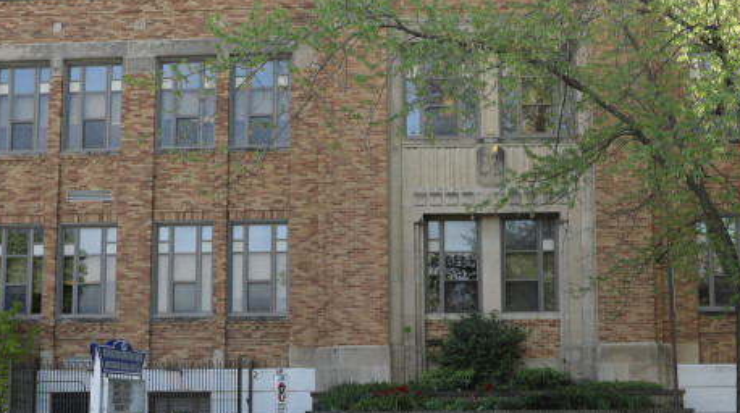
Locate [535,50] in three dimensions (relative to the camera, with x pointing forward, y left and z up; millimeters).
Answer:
(12064, -2033, 1910)

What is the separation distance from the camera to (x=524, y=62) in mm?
12089

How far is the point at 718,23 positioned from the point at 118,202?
14.7 meters

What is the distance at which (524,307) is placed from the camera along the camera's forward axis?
20841 millimetres

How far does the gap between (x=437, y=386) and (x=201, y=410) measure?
540cm

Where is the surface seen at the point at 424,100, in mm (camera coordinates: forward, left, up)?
(13321, -734, 1427)

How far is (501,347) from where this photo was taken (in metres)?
19.8

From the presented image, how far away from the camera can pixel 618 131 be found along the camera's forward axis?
497 inches

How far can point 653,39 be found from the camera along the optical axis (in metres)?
12.4

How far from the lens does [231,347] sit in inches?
846

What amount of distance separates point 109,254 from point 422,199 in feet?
23.7

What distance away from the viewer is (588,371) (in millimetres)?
19965

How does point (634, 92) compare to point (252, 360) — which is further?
point (252, 360)

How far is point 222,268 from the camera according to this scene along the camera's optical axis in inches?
857

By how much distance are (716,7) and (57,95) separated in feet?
52.2

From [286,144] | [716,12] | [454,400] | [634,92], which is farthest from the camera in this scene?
[286,144]

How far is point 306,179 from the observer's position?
21.6 meters

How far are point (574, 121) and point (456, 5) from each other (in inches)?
165

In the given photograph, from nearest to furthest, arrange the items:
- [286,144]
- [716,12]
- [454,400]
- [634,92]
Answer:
[716,12]
[634,92]
[454,400]
[286,144]

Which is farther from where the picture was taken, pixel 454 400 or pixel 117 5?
pixel 117 5

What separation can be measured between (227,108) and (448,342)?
721 centimetres

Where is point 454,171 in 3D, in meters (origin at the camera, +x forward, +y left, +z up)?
(20.88, -1.80, 0.74)
